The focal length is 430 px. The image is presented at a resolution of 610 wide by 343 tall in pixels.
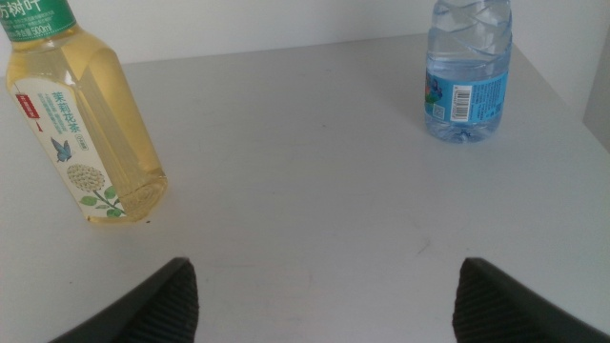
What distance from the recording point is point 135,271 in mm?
309

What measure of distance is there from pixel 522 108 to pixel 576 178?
11.0 centimetres

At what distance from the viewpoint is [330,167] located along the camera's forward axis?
0.378 m

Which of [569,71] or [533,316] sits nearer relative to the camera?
[533,316]

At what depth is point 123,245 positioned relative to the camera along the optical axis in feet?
1.088

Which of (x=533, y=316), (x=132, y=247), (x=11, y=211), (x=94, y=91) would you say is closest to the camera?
(x=533, y=316)

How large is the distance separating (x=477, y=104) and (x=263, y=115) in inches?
8.60

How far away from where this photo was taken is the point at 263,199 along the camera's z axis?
354 mm

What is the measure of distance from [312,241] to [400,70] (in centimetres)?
28.4

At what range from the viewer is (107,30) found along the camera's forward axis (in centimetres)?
59.0

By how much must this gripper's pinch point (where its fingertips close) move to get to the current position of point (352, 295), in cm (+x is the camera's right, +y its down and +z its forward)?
(2.3, 4.6, 15.0)

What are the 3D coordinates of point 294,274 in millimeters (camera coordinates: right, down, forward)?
(-7, 70, 288)

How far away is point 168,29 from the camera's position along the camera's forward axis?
0.587 metres

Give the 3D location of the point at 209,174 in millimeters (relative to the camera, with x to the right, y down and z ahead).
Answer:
(-87, 4, 391)

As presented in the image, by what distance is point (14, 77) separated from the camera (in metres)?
0.269

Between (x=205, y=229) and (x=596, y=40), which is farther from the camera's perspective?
(x=596, y=40)

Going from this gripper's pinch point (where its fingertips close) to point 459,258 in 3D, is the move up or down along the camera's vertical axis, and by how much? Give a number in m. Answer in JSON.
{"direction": "down", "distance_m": 0.026}

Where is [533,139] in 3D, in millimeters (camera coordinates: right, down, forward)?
(197, -27, 375)

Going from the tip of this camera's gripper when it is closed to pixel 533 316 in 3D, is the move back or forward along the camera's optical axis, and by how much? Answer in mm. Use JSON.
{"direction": "back", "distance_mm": 35}

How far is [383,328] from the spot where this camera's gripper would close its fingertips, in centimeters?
14.9

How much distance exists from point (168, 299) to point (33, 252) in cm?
30.2

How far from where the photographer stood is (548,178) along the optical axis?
1.091 ft

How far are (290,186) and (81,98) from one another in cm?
16.7

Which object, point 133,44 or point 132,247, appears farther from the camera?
point 133,44

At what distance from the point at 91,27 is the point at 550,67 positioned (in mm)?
630

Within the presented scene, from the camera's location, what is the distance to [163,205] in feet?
1.195

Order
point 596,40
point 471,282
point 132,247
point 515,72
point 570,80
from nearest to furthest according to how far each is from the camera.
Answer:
point 471,282
point 132,247
point 515,72
point 596,40
point 570,80
